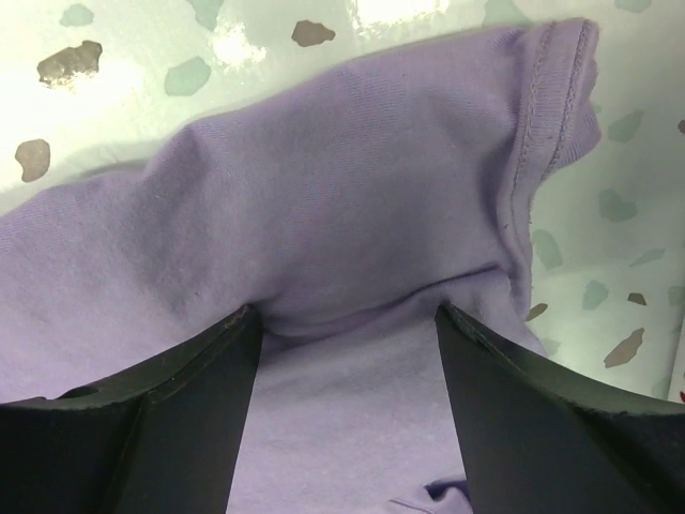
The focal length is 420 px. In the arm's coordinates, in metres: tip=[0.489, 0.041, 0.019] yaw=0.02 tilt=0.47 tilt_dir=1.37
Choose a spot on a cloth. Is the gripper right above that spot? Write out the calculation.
Cloth: at (358, 200)
Where the gripper would land: (347, 314)
Offset right in the picture ≈ 0.004 m
Offset up in the picture ≈ 0.041 m
Picture right, in the arm's axes = (cos(yaw), sin(yaw)) = (cos(0.02), sin(0.02)) = (1.000, 0.020)
Picture up, in the arm's axes = (-sin(yaw), cos(yaw)) = (-0.020, 1.000)
Move = offset right × picture right + offset up × picture up = 0.004 × (1.000, 0.020) + 0.041 × (-0.020, 1.000) = (0.003, 0.041) m
New position = tip + move = (0.489, 0.041) + (0.003, 0.041) = (0.492, 0.082) m
Length of the move = √(0.003² + 0.041²) = 0.041 m
Lined up (within 0.02 m)? 0.041 ≥ 0.02, so no
